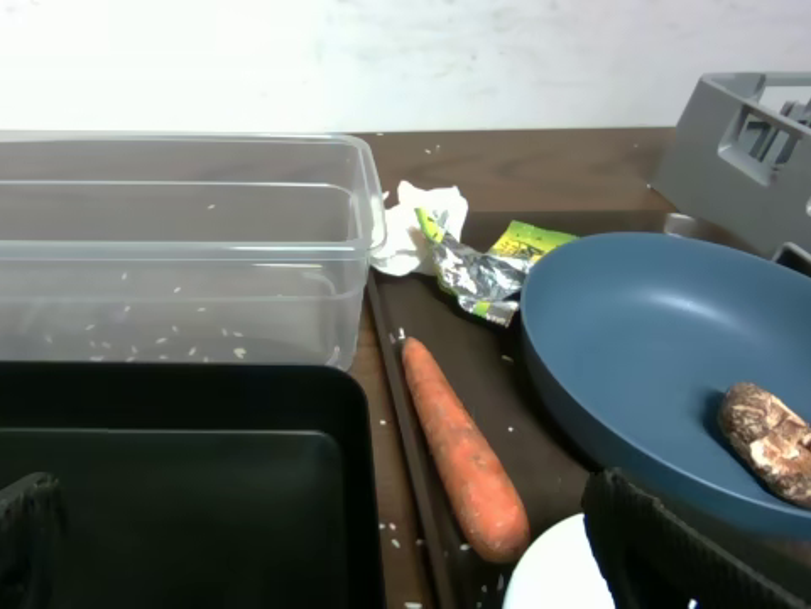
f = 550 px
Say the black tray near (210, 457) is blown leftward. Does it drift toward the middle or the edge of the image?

the edge

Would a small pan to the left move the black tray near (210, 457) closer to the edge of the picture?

no

